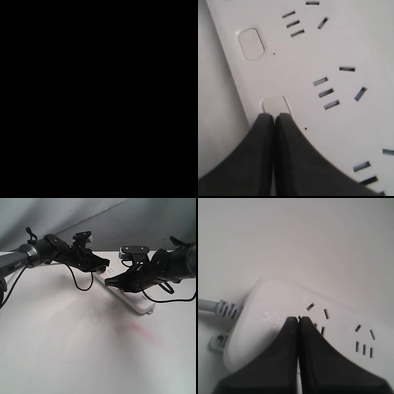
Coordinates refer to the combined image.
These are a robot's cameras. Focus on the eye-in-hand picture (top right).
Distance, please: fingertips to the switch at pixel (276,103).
2.8 cm
